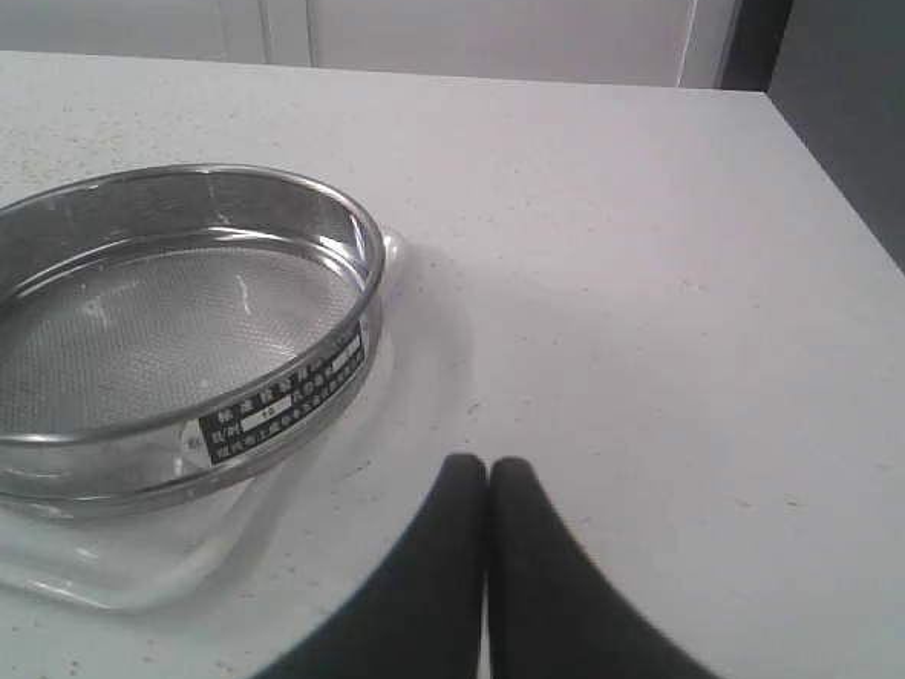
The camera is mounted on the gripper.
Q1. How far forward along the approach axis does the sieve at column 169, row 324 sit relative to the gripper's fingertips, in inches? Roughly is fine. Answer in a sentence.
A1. The fingertips would draw level with the sieve at column 169, row 324 after a forward move of 10 inches.

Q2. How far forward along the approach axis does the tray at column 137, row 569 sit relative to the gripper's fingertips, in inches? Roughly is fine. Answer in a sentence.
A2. The fingertips would draw level with the tray at column 137, row 569 after a forward move of 5 inches.

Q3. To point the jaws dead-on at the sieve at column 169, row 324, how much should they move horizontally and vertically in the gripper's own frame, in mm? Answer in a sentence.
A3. The alignment correction needed for the sieve at column 169, row 324 in the gripper's frame is 158 millimeters to the left and 68 millimeters down.

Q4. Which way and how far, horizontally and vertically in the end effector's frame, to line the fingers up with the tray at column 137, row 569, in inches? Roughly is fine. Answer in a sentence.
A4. To center the tray at column 137, row 569 on the tool axis, the gripper moves 5 inches to the left and 4 inches down.

